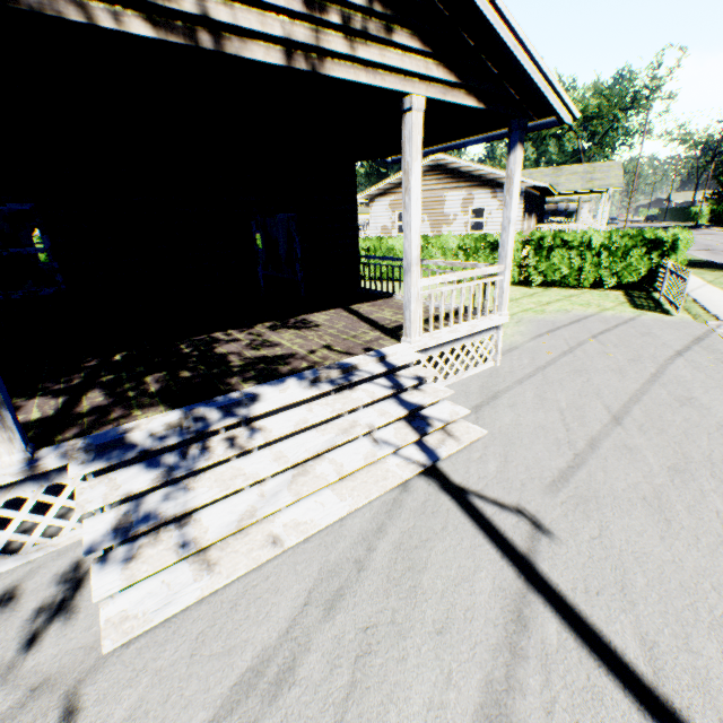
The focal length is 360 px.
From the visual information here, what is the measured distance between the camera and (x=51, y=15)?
8.85ft

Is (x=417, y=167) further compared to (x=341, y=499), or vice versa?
(x=417, y=167)

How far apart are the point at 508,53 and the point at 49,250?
8.32 metres

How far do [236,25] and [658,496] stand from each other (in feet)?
21.2

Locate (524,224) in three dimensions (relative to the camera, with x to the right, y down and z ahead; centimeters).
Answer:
(1096, -921, 2427)

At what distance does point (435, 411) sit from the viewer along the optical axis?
5211 mm

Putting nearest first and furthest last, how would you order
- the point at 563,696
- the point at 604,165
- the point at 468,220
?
the point at 563,696 < the point at 468,220 < the point at 604,165

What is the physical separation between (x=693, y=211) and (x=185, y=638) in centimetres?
9545

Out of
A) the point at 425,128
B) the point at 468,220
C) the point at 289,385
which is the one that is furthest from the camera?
the point at 468,220

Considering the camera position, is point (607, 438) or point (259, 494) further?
point (607, 438)

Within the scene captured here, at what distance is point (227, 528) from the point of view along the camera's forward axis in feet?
11.0

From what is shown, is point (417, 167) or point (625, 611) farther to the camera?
point (417, 167)

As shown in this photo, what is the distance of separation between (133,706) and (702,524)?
202 inches

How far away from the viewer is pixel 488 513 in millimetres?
3891

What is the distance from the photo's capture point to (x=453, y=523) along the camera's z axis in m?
3.78

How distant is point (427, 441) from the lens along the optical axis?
4.88m

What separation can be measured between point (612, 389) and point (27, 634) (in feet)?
26.9

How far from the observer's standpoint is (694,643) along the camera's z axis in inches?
104

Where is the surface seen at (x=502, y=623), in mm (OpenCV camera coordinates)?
(1104, 2053, 2838)

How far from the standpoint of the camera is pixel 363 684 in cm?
250

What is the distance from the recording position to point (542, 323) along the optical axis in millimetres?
10500

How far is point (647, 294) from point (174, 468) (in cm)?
1635

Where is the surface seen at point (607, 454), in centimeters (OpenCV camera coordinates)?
(322, 122, 473)
